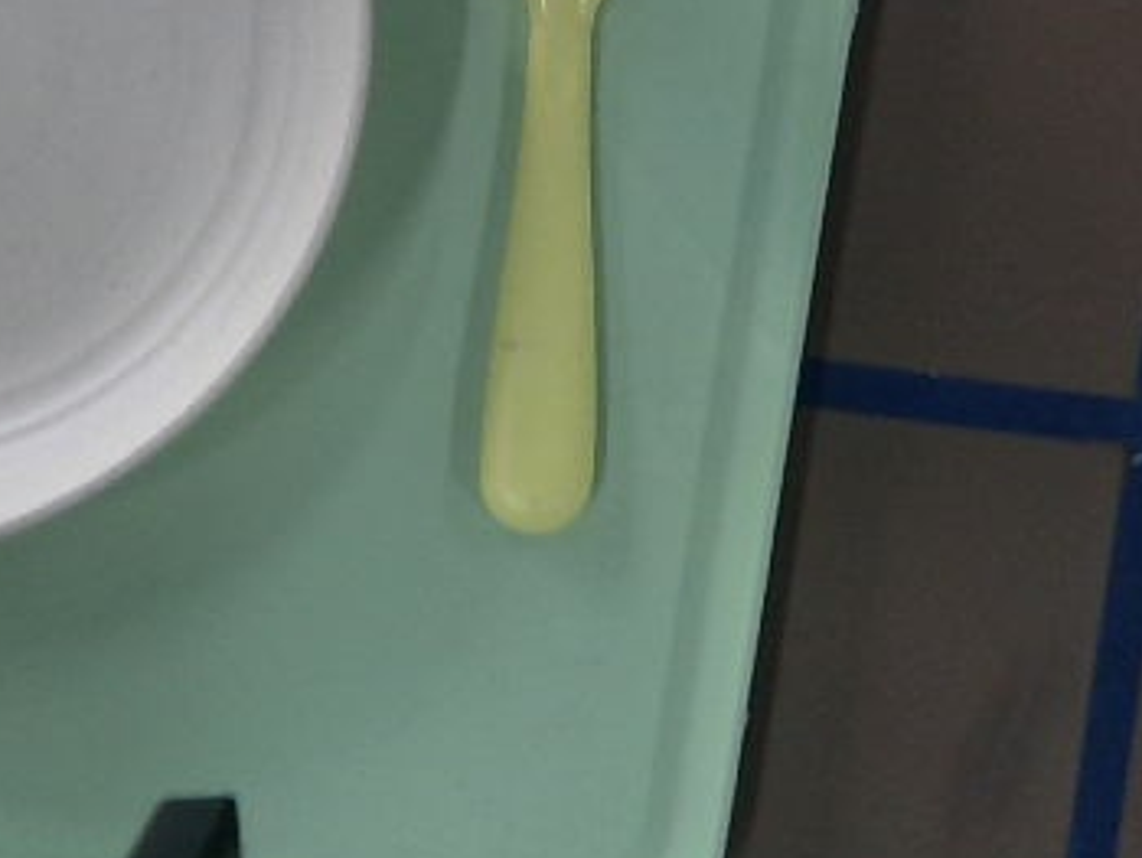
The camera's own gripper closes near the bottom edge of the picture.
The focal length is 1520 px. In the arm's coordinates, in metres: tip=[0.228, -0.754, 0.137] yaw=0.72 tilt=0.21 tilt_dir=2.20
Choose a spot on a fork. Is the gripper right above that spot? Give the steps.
Fork: at (549, 128)
Where the gripper would land: (637, 646)
Gap right in the image ≈ -0.015 m
Gap up in the image ≈ 0.101 m
Image right, in the arm's axes = (cos(yaw), sin(yaw)) = (cos(0.72), sin(0.72)) = (0.752, 0.659)
Image up, in the arm's axes = (-sin(yaw), cos(yaw)) = (-0.659, 0.752)
Move = gap right × image right + gap up × image up = -0.015 × (0.752, 0.659) + 0.101 × (-0.659, 0.752) = (-0.078, 0.066) m
Goal = tip + move = (0.228, -0.754) + (-0.078, 0.066) = (0.150, -0.688) m
Length of the move = √((-0.078)² + 0.066²) = 0.102 m
Lined up (within 0.02 m)? 0.102 ≥ 0.02, so no
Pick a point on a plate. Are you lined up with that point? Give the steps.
Plate: at (21, 145)
Where the gripper would land: (637, 646)
Gap right in the image ≈ -0.117 m
Gap up in the image ≈ 0.099 m
Image right, in the arm's axes = (cos(yaw), sin(yaw)) = (cos(0.72), sin(0.72)) = (0.752, 0.659)
Image up, in the arm's axes = (-sin(yaw), cos(yaw)) = (-0.659, 0.752)
Move = gap right × image right + gap up × image up = -0.117 × (0.752, 0.659) + 0.099 × (-0.659, 0.752) = (-0.153, -0.003) m
Goal = tip + move = (0.228, -0.754) + (-0.153, -0.003) = (0.075, -0.757) m
Length of the move = √((-0.153)² + (-0.003)²) = 0.153 m
Lined up (within 0.02 m)? 0.153 ≥ 0.02, so no
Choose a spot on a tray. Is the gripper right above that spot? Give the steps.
Tray: at (347, 732)
Where the gripper would land: (637, 646)
Gap right in the image ≈ -0.057 m
Gap up in the image ≈ -0.015 m
Image right, in the arm's axes = (cos(yaw), sin(yaw)) = (cos(0.72), sin(0.72)) = (0.752, 0.659)
Image up, in the arm's axes = (-sin(yaw), cos(yaw)) = (-0.659, 0.752)
Move = gap right × image right + gap up × image up = -0.057 × (0.752, 0.659) + (-0.015) × (-0.659, 0.752) = (-0.033, -0.049) m
Goal = tip + move = (0.228, -0.754) + (-0.033, -0.049) = (0.195, -0.803) m
Length of the move = √((-0.033)² + (-0.049)²) = 0.059 m
Lined up (within 0.02 m)? 0.059 ≥ 0.02, so no
